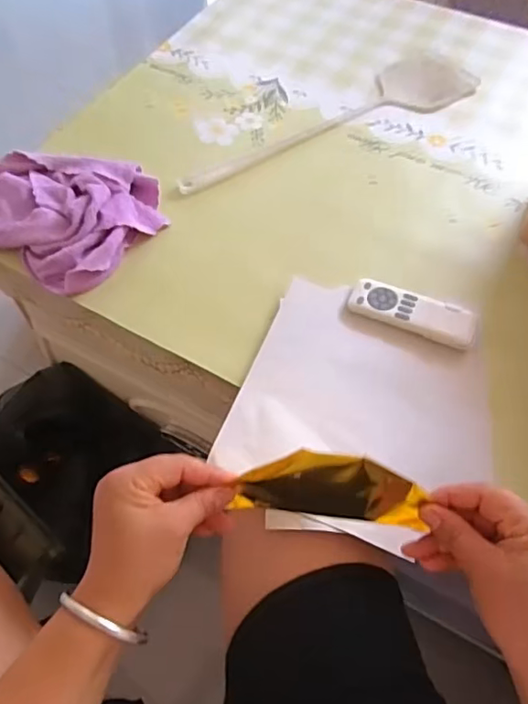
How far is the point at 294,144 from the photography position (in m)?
0.769

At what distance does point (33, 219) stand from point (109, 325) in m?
0.149

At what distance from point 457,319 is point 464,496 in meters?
0.251

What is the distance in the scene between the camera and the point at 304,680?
49.1 cm

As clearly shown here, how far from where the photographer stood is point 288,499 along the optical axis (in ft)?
1.425

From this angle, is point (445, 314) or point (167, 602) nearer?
point (445, 314)

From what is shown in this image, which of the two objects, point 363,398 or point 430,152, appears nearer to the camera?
point 363,398

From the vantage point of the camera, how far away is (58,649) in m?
0.340

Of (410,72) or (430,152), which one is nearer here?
(430,152)

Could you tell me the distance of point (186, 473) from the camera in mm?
392

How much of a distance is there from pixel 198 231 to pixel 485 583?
0.473 meters

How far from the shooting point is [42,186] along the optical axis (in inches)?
25.82

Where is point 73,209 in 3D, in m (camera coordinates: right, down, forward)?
(-0.206, -0.153, 0.618)

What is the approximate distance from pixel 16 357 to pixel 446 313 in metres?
0.867

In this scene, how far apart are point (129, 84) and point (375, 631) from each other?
75.3 centimetres

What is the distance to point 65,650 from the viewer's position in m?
0.341

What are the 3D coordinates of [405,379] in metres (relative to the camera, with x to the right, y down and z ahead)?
(0.136, 0.028, 0.565)

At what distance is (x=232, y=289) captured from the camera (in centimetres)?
63.0

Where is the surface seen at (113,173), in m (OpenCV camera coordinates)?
(-0.176, -0.208, 0.676)

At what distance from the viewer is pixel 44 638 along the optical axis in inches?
13.58

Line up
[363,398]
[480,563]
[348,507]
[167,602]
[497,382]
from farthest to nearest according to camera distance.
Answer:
[167,602] > [497,382] > [363,398] > [348,507] > [480,563]

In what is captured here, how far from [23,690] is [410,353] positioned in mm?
435

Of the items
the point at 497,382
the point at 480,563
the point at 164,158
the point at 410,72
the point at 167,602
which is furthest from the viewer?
the point at 167,602
